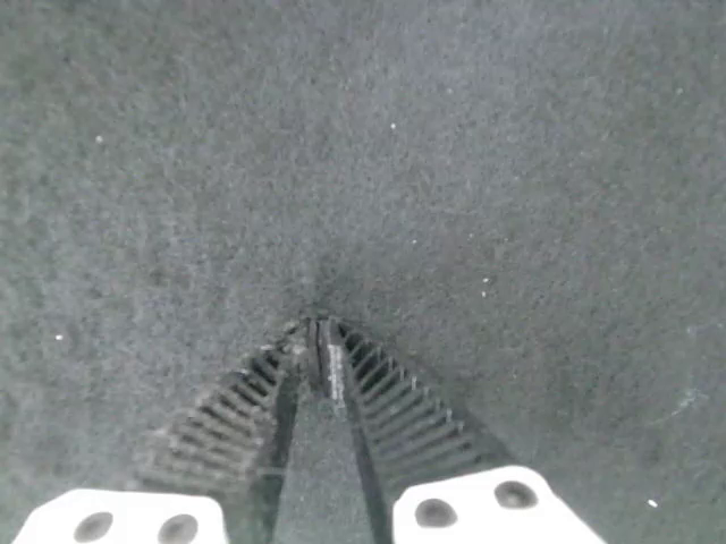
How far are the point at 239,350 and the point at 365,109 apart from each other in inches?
2.42

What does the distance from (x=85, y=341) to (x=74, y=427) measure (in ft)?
0.07

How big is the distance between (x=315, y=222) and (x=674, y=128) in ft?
0.27

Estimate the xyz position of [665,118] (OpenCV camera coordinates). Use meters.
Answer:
(0.068, -0.032, 0.114)

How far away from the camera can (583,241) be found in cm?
12.0

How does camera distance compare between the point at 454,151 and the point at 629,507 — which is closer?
the point at 454,151

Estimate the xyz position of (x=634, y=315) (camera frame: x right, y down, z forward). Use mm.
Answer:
(67, 12, 126)

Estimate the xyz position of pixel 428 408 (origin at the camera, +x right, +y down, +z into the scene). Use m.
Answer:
(0.013, 0.027, 0.097)

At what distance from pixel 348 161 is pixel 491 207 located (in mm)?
34

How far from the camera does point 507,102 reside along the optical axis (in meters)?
0.11

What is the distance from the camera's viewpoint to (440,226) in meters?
0.12

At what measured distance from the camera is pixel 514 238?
0.389 ft

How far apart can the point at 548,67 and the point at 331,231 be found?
0.06 m

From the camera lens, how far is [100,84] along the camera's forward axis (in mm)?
104

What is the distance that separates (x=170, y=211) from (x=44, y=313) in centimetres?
3.7

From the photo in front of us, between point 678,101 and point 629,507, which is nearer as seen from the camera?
point 678,101

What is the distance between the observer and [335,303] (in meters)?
0.12

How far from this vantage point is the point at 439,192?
0.12 metres

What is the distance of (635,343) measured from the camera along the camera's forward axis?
0.13m

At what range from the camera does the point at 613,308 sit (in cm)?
12.5
